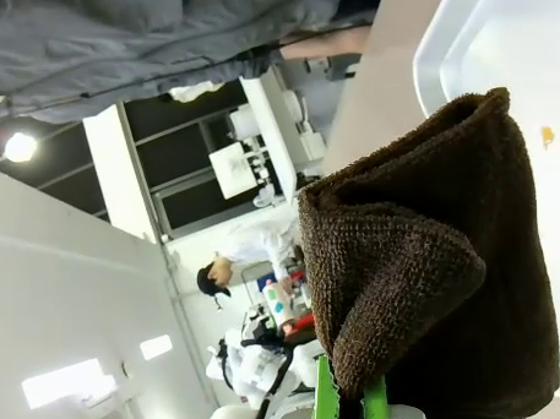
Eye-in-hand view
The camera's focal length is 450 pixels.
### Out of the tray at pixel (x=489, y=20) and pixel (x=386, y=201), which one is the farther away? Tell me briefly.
The tray at pixel (x=489, y=20) is further.

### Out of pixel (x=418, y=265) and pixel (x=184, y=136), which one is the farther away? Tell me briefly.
Pixel (x=184, y=136) is further.

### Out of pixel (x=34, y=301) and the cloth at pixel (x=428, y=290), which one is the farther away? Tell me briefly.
Pixel (x=34, y=301) is further.

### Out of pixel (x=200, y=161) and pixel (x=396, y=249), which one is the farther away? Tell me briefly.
Pixel (x=200, y=161) is further.

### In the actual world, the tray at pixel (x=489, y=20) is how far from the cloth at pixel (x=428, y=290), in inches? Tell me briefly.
About 12.0 in, straight-line.

